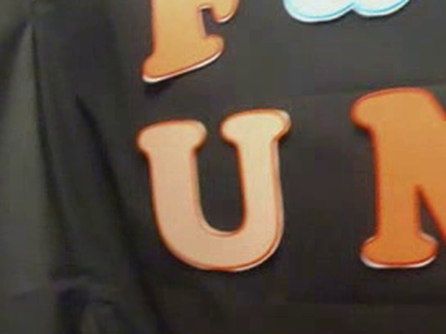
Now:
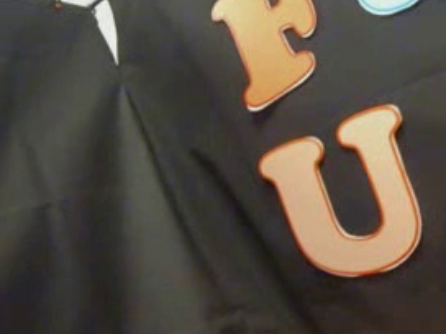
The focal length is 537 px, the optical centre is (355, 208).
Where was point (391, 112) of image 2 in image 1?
[280, 118]
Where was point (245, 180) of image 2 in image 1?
[121, 147]
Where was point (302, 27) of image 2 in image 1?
[221, 10]
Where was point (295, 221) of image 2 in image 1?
[160, 200]
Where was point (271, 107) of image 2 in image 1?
[167, 81]
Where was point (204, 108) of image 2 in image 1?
[102, 64]
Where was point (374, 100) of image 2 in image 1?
[268, 102]
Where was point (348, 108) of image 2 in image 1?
[240, 103]
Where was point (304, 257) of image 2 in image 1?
[159, 238]
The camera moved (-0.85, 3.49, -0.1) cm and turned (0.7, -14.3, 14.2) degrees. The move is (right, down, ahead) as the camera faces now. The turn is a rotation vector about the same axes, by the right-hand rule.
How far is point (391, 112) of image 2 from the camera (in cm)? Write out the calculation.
Match in image 1: (280, 118)
Lens distortion: too large to triangulate
Depth ~ 93.1 cm
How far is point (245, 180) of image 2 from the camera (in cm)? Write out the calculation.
Match in image 1: (121, 147)
Lens distortion: too large to triangulate
Depth ~ 113.3 cm
